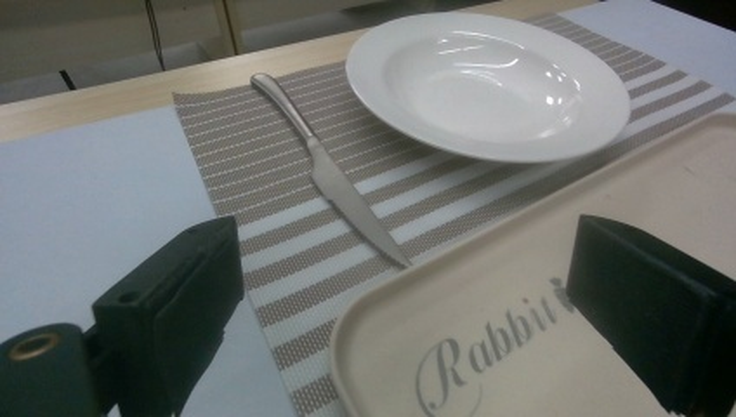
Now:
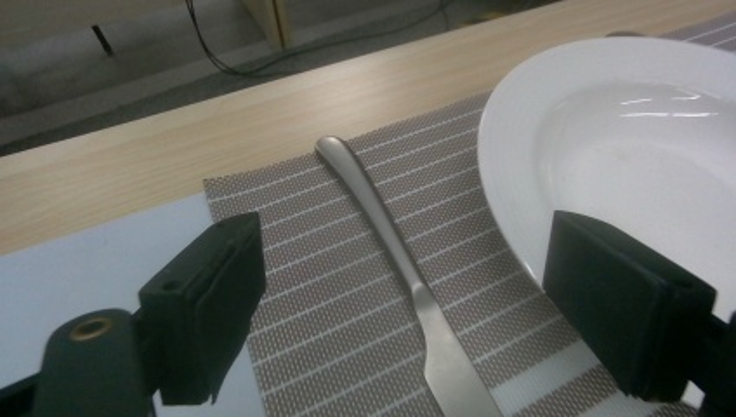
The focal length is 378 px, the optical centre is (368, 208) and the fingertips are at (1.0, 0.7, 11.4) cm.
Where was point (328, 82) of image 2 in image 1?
[263, 59]
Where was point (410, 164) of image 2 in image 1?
[314, 88]
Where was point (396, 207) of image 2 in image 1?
[303, 109]
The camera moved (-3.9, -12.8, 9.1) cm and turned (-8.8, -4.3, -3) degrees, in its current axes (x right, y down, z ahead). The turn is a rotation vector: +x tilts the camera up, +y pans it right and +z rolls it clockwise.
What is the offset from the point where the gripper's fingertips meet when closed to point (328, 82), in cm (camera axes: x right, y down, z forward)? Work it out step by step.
Match in image 1: (263, 59)
Lens distortion: small
Corrected for the turn = (263, 59) rotated by (8.8, 4.3, 3) degrees = (296, -15)
Parallax in y = -15 − 82 = -97 px
Pixels from centre = -15 − 208 = -223 px
Depth = (focal length × move down − pixels from centre × move ahead) ÷ parallax = (378 × (-12.8) − (-223) × 9.1) ÷ (-97) = (-4838.4 − (-2029.3)) ÷ (-97) = -2809.1 ÷ (-97) = 29.0 cm
Right of the camera = (x − centre x) × depth ÷ focal length = (328 − 368) × 29.0 ÷ 378 = -3.1 cm
Down from the camera = (y − centre y) × depth ÷ focal length = (82 − 208) × 29.0 ÷ 378 = -9.7 cm
From the fingertips = (right, down, depth) − fingertips = (-3.1, -9.7, 29.0) − (1.0, 0.7, 11.4) = (-4.1, -10.4, 17.6) cm
Between the fingers? no
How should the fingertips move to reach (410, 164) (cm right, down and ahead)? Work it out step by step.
Match in image 1: (314, 88)
Lens distortion: small
Corrected for the turn = (314, 88) rotated by (8.8, 4.3, 3) degrees = (348, 19)
Parallax in y = 19 − 164 = -145 px
Pixels from centre = 19 − 208 = -189 px
Depth = (focal length × move down − pixels from centre × move ahead) ÷ parallax = (378 × (-12.8) − (-189) × 9.1) ÷ (-145) = (-4838.4 − (-1719.9)) ÷ (-145) = -3118.5 ÷ (-145) = 21.5 cm
Right of the camera = (x − centre x) × depth ÷ focal length = (410 − 368) × 21.5 ÷ 378 = 2.4 cm
Down from the camera = (y − centre y) × depth ÷ focal length = (164 − 208) × 21.5 ÷ 378 = -2.5 cm
From the fingertips = (right, down, depth) − fingertips = (2.4, -2.5, 21.5) − (1.0, 0.7, 11.4) = (1.4, -3.2, 10.1) cm
Between the fingers? no
